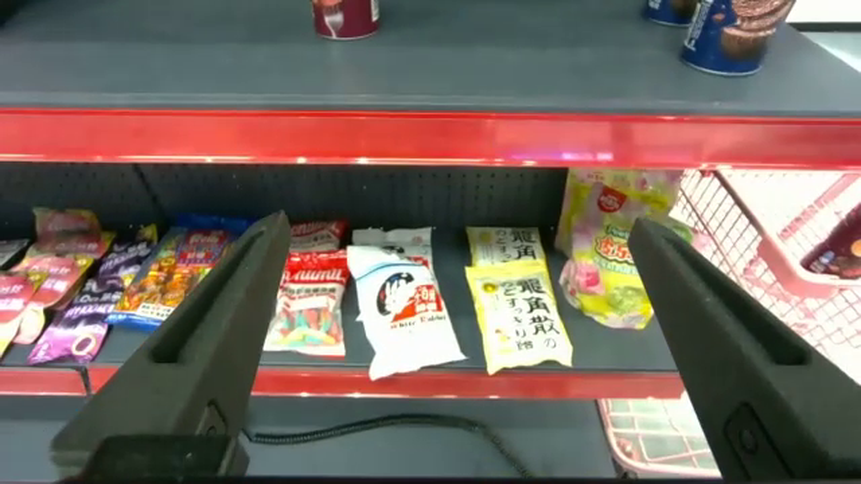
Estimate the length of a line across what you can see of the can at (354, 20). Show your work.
True size ≈ 6.0 cm
Edges: (314, 20), (378, 20)
Size in the image = 378 − 314 = 64 px
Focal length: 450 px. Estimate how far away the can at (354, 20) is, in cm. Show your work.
Distance from the camera = focal length × true size ÷ size in the image = 450 × 6.0 ÷ 64 = 42.2 cm
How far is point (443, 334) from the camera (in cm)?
60.2
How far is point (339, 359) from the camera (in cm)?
60.6
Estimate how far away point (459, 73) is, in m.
0.36
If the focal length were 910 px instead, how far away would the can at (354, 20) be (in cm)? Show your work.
Distance from the camera = focal length × true size ÷ size in the image = 910 × 6.0 ÷ 64 = 85.3 cm
